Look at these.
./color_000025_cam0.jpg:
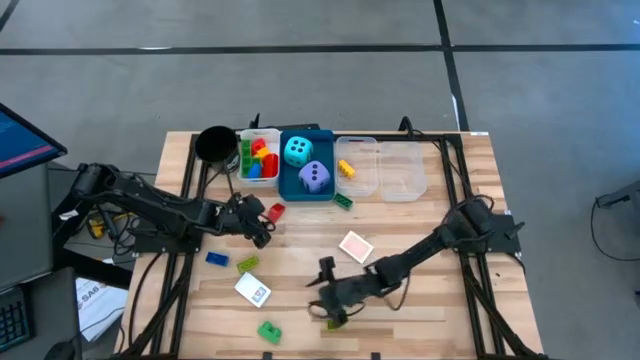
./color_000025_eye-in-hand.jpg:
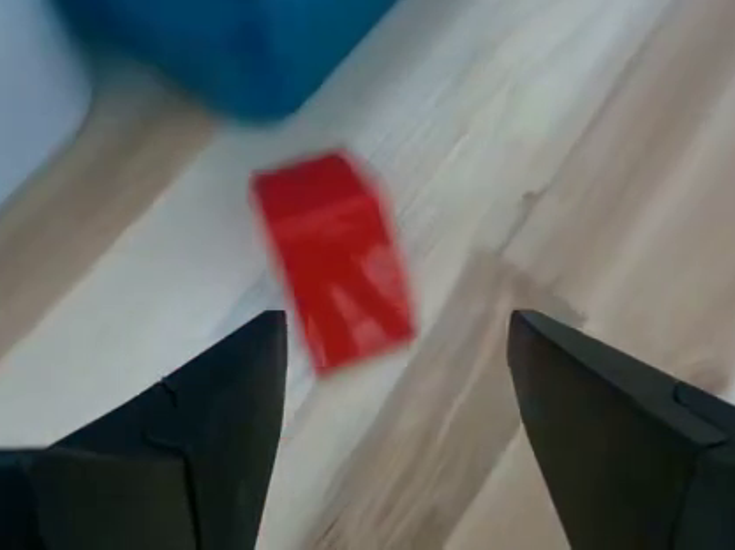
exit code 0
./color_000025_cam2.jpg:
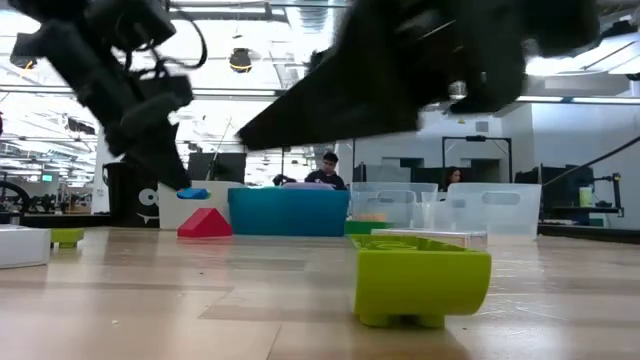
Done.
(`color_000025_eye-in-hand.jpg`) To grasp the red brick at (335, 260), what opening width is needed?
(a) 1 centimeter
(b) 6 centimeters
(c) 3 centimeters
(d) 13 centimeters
c

